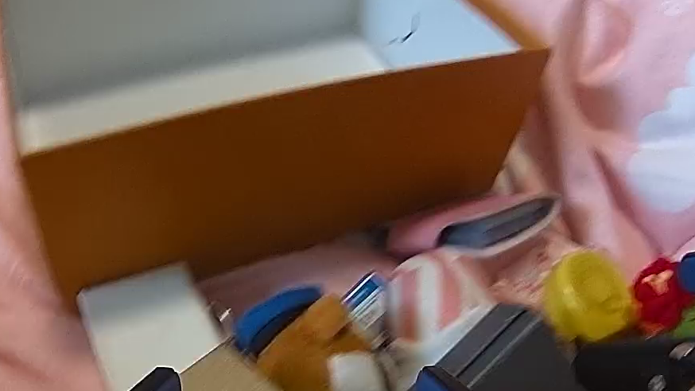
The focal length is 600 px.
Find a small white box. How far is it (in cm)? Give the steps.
Pixel: (145, 326)
Edge pixels: (93, 347), (204, 301)
Span in the image = √((204 - 93)² + (347 - 301)²) = 120 px
True span ≈ 6.1 cm
Distance from the camera = focal length · true span / span in the image = 600 · 6.1 / 120 = 30.5 cm
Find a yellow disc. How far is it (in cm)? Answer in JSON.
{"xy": [590, 294], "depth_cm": 27.4}
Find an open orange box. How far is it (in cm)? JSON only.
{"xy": [278, 152], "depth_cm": 27.6}
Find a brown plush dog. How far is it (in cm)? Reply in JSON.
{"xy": [335, 366], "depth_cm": 24.1}
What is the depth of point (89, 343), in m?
0.283
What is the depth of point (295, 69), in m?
0.460
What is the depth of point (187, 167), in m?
0.258
